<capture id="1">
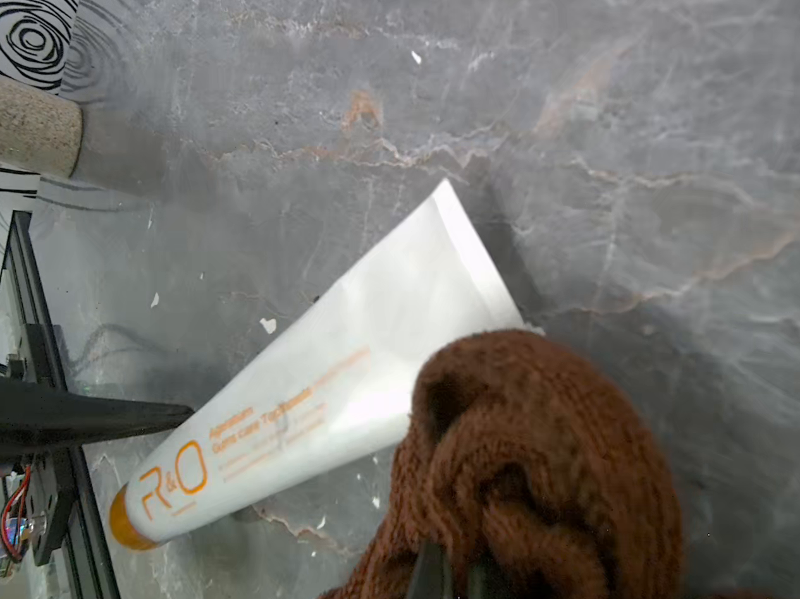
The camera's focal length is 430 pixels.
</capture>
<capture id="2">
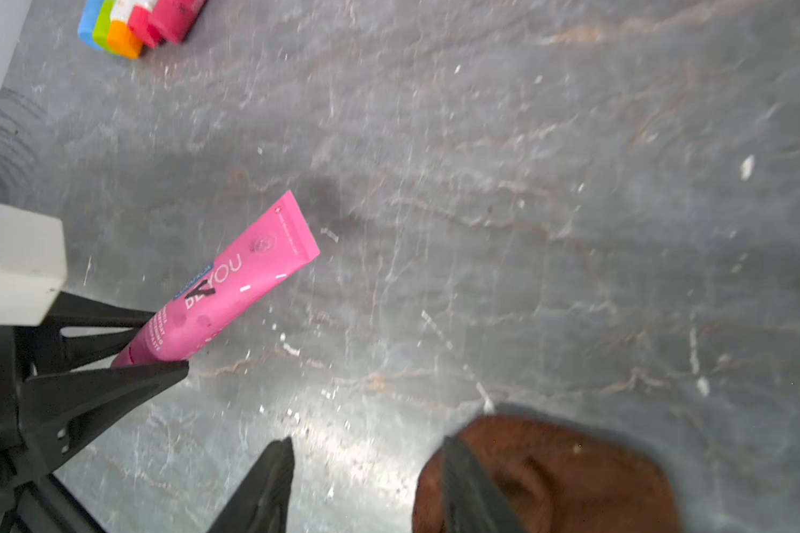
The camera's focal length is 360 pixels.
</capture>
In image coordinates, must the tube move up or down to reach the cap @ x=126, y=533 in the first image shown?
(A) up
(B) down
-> (B) down
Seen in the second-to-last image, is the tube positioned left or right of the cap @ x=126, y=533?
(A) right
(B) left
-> (A) right
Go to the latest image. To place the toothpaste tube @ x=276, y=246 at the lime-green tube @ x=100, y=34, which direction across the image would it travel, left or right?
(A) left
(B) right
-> (A) left
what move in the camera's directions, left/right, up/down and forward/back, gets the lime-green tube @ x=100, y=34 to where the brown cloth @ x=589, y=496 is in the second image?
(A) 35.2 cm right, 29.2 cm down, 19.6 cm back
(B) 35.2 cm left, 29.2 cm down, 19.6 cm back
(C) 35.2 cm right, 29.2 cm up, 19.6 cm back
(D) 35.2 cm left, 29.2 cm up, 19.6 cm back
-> (A) 35.2 cm right, 29.2 cm down, 19.6 cm back
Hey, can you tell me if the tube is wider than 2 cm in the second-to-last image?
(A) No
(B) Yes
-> (B) Yes
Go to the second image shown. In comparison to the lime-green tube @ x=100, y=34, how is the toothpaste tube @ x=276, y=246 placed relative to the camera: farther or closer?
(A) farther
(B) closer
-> (B) closer
